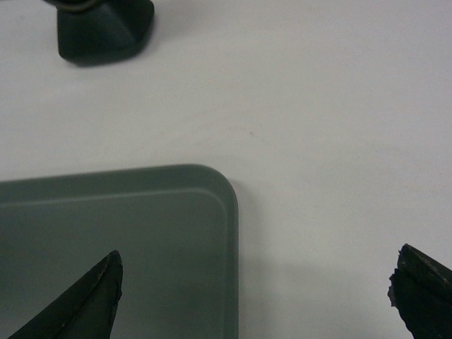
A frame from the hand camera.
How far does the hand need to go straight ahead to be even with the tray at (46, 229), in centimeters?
10.2 centimeters
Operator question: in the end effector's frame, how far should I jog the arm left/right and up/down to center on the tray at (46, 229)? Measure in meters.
left 0.133 meters / down 0.069 meters
